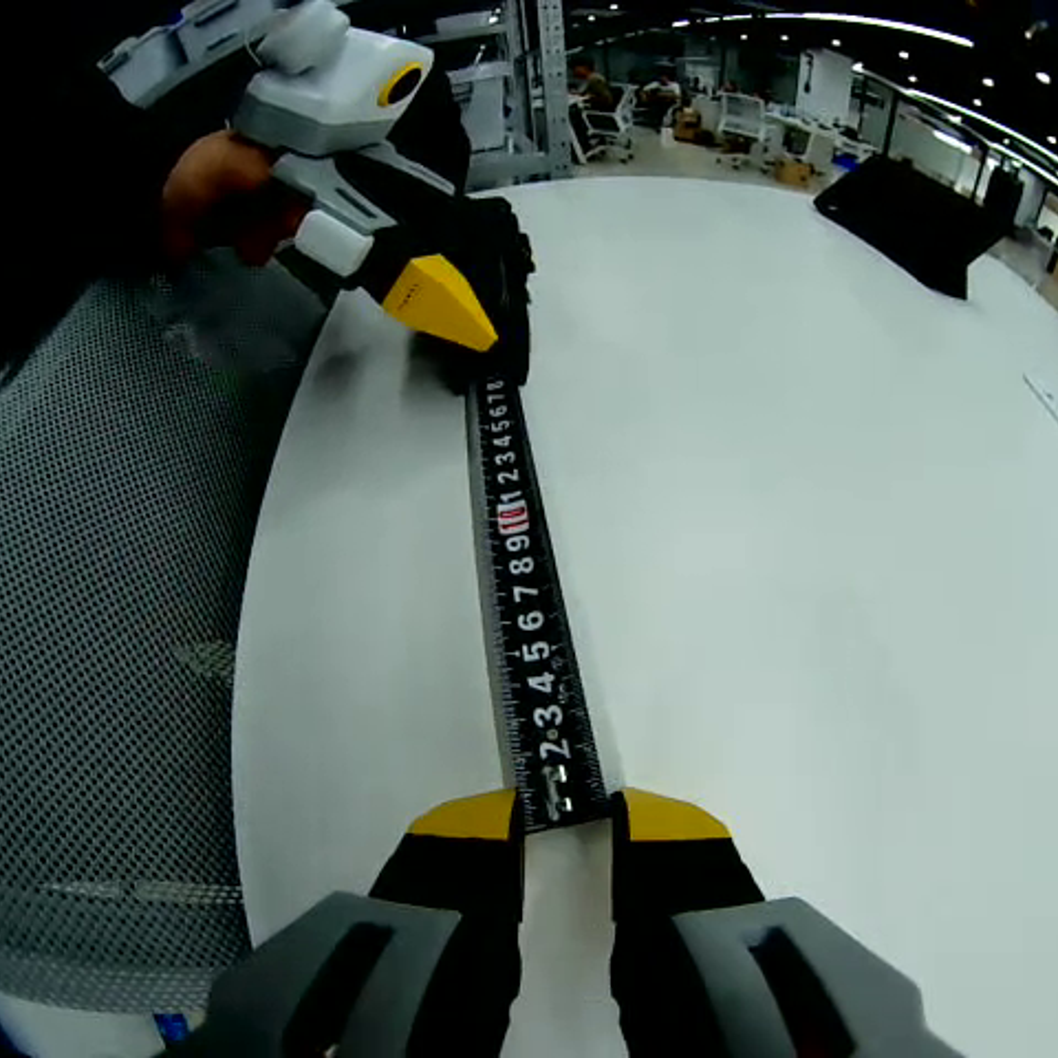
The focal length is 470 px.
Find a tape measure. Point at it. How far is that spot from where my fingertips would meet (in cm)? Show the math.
Where the fingertips would meet: pixel (583, 771), depth ~ 12.5 cm
Tape measure: pixel (543, 715), depth ~ 11.7 cm
Ahead = object depth - fingertip depth = 11.7 - 12.5 = -0.8 cm
Right of the fingertips ~ -1.1 cm
Down from the fingertips ~ -2.1 cm
Total distance = sqrt(ahead**2 + right**2 + down**2) = sqrt((-0.8)**2 + (-1.1)**2 + (-2.1)**2) = 2.5 cm
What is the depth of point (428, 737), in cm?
13.4
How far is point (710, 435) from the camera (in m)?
0.193
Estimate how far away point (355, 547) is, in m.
0.170
